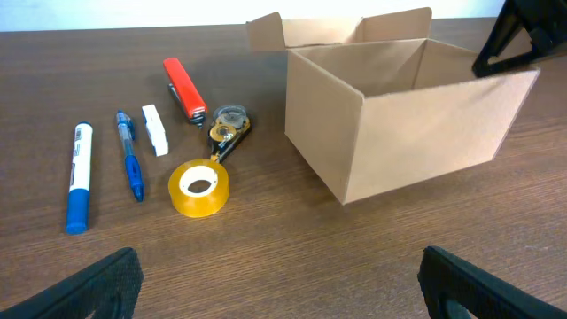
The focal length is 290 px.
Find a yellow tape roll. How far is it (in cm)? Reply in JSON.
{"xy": [198, 205], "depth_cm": 25.0}
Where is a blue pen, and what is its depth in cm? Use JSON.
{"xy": [125, 122], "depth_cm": 32.2}
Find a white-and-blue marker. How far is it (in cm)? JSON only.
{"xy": [77, 203], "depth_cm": 24.1}
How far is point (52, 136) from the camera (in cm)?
31.2
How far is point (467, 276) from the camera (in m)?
0.073
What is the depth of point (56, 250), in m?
0.226
